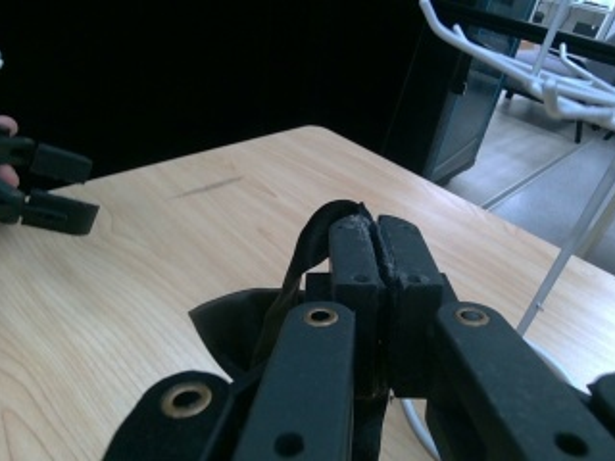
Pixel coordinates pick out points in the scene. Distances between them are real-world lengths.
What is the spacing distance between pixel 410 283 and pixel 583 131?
347.9 centimetres

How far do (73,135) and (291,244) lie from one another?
34.50 inches

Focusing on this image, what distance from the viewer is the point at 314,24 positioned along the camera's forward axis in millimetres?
1321

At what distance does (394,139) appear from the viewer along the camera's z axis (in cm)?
141.8

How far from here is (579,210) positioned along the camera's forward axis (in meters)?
1.896

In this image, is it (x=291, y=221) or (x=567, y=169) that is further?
(x=567, y=169)

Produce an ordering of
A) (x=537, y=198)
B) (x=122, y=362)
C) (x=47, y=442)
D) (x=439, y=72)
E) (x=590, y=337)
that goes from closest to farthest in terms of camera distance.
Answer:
(x=47, y=442), (x=122, y=362), (x=590, y=337), (x=439, y=72), (x=537, y=198)

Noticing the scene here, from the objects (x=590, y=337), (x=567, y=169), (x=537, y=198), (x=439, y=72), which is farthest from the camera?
(x=567, y=169)

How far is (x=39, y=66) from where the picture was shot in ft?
3.002

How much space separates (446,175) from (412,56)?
73.5 cm

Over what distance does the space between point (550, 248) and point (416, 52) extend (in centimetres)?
94.6

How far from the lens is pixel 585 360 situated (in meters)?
0.315

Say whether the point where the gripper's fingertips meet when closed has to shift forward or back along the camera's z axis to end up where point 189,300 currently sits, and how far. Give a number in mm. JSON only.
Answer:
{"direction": "forward", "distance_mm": 209}

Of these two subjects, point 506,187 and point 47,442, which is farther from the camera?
point 506,187

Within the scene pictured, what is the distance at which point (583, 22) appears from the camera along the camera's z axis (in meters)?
4.066

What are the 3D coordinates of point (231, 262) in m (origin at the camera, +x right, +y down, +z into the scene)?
(-0.064, 0.027, 0.360)

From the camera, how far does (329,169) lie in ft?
1.702

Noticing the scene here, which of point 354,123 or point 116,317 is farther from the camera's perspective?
point 354,123

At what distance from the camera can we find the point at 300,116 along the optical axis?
4.970 feet

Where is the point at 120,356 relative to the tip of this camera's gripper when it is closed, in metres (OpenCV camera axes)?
(-0.136, 0.074, 0.165)

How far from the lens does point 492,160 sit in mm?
2239

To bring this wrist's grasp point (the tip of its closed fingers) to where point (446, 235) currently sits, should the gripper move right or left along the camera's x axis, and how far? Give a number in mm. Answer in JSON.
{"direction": "right", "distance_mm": 131}

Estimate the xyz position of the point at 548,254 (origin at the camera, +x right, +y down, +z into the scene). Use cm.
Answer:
(25.8, 2.6, 42.9)

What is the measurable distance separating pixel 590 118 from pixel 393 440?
8.05 inches

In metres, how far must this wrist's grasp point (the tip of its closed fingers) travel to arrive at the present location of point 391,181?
0.421

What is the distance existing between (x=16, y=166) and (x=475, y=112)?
167.2 cm

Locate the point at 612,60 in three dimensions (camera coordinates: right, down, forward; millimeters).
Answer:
(652, -364, 842)
